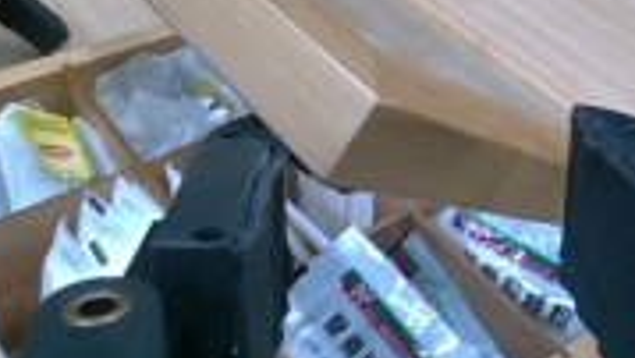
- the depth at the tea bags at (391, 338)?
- Approximately 231 mm.
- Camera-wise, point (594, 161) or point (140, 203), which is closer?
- Point (594, 161) is closer to the camera.
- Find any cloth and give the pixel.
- This photo doesn't show any cloth.
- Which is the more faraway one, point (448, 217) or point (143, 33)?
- Looks like point (143, 33).
